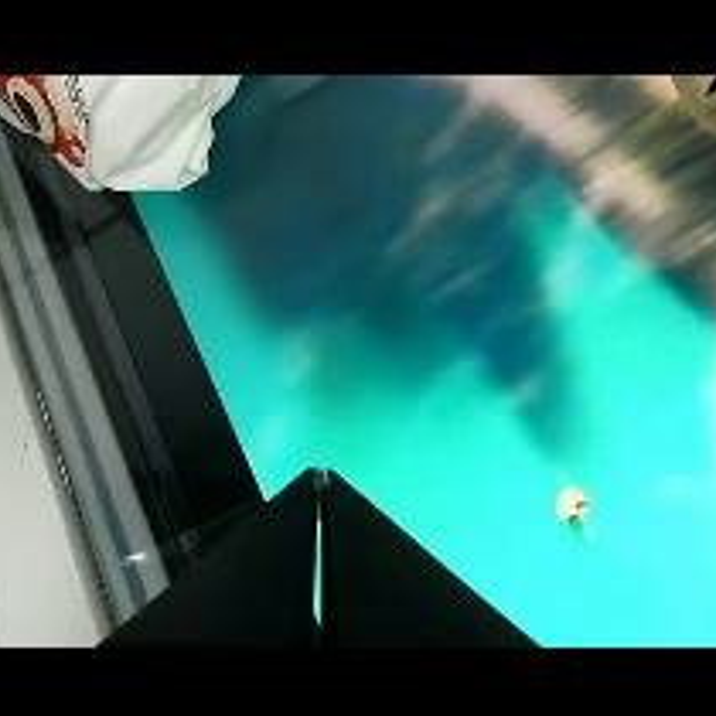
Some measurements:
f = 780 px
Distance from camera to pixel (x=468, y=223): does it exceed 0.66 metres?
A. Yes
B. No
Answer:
B
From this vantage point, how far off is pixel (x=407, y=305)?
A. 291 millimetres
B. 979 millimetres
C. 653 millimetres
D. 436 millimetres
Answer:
D
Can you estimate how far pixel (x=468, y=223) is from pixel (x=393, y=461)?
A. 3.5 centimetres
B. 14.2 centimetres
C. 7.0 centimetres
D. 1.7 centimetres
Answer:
B
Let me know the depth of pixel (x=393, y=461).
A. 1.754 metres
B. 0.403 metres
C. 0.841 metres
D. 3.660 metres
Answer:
B
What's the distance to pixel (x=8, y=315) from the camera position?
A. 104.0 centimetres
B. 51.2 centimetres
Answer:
B
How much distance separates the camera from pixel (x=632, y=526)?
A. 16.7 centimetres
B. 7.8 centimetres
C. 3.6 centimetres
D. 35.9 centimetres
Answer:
D
